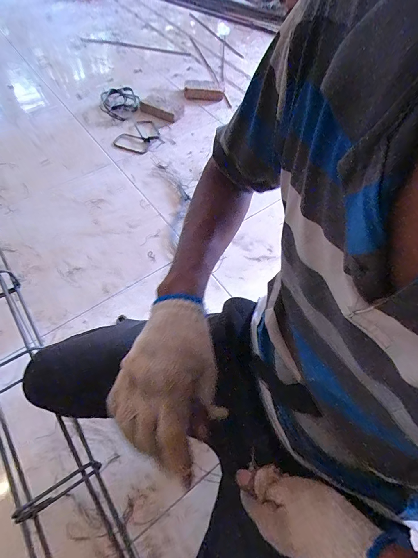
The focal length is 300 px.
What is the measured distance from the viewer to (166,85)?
4.544ft

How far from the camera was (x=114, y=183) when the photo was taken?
106.1 centimetres

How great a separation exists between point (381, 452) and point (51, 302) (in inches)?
31.06

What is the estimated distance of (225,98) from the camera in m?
1.327

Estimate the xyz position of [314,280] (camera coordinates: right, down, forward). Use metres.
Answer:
(0.099, 0.002, 0.283)

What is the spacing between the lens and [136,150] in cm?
116.8

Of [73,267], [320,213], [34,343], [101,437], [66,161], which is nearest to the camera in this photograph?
[320,213]

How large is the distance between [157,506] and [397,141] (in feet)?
2.386

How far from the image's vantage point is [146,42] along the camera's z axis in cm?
165.6

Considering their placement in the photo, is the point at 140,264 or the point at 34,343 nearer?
the point at 34,343

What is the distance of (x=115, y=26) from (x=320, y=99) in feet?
6.180

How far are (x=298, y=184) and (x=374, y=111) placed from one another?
3.82 inches

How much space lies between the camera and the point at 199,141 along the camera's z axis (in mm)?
1175

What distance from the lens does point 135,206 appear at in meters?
1.018

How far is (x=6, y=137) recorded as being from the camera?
101.2cm

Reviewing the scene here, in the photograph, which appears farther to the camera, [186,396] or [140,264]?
[140,264]

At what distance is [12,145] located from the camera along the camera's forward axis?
3.331 ft

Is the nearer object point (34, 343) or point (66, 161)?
point (34, 343)

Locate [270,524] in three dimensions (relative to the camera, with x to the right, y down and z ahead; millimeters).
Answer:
(61, 242, 298)

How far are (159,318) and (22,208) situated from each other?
848 millimetres

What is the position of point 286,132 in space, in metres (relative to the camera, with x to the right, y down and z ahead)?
(0.070, -0.133, 0.274)

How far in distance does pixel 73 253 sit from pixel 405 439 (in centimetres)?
88.9

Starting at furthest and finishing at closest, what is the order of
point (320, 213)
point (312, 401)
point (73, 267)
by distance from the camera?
point (73, 267) > point (312, 401) > point (320, 213)
